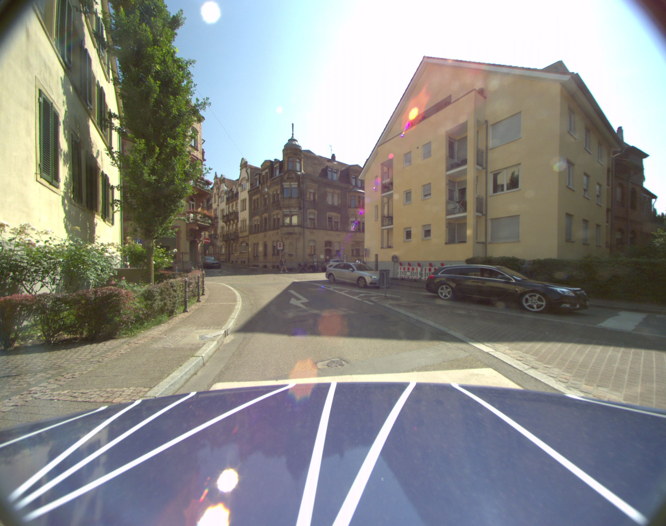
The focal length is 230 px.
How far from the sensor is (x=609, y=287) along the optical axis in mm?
8968

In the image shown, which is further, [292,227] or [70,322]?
[292,227]

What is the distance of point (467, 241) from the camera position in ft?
44.2

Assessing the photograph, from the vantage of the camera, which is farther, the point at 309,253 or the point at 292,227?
the point at 309,253

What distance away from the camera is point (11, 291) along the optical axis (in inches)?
154

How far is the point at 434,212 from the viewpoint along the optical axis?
15377 millimetres

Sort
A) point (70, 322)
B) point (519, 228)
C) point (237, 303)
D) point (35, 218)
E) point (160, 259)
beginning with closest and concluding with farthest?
point (70, 322) < point (35, 218) < point (237, 303) < point (160, 259) < point (519, 228)

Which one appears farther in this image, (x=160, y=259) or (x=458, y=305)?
(x=160, y=259)

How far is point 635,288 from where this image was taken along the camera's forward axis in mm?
8568

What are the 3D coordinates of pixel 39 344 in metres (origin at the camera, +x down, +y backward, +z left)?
(1.25, -3.71, 4.67)

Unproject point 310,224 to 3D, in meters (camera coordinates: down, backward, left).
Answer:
(-5.26, -30.21, 3.11)

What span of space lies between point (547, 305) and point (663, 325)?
2.80 meters

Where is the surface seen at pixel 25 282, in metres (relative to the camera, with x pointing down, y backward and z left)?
(0.29, -3.95, 5.22)

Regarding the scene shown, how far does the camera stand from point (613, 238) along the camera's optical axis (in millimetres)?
18171

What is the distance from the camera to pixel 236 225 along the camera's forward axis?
4074 centimetres

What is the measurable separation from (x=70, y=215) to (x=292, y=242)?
2202 centimetres

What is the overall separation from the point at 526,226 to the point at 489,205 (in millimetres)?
2298

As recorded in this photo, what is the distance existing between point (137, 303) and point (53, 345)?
122 centimetres

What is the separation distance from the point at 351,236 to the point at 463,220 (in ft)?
63.6

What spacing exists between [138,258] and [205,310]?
5191 millimetres

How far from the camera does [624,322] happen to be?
663 cm

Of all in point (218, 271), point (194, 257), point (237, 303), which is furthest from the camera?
point (218, 271)

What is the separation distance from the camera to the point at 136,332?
4.78m
